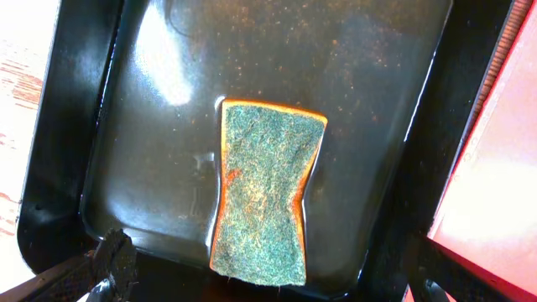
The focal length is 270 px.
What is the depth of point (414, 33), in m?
0.159
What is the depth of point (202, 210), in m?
0.170
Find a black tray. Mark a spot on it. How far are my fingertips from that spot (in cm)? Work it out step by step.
Where the fingertips would meet: at (266, 248), depth ≈ 9.5 cm
Black tray: at (153, 57), depth ≈ 16.0 cm
Forward = object depth - fingertip depth = 16.0 - 9.5 = 6.5 cm
Right of the fingertips ≈ -6.7 cm
Down from the fingertips ≈ -8.9 cm
Distance = sqrt(forward^2 + right^2 + down^2) = sqrt(6.5^2 + (-6.7)^2 + (-8.9)^2) = 12.9 cm
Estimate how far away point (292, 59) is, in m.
0.160
